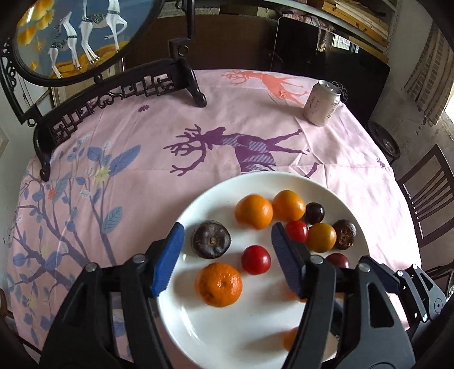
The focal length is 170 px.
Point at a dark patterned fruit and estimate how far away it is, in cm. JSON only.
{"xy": [210, 240], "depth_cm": 16.4}
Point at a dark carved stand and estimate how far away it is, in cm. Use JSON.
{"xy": [170, 68], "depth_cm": 29.0}
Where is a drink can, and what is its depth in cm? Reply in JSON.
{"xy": [323, 100], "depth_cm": 27.9}
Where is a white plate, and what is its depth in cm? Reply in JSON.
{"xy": [216, 328], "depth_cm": 13.3}
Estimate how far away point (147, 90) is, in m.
0.31
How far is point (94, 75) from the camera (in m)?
0.20
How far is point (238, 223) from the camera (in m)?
0.20
